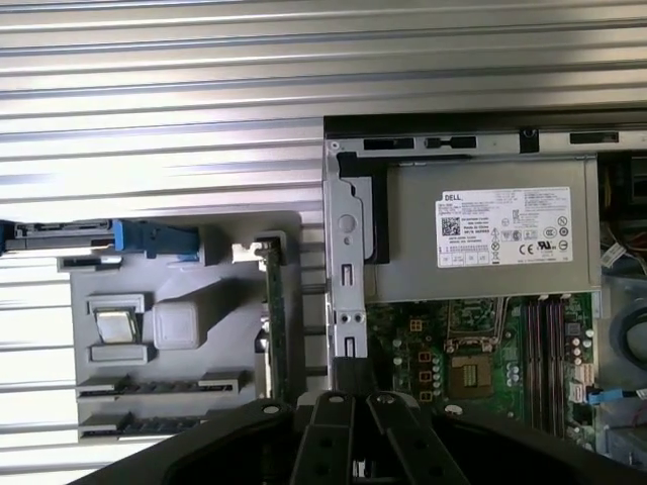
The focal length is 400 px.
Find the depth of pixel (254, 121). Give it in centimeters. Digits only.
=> 37.7
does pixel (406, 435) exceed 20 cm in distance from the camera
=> No.
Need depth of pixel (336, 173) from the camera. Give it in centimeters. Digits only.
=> 20.9
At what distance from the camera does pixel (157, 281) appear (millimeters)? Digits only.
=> 370
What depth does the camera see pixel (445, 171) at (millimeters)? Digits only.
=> 223
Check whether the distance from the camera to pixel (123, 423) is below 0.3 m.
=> No.
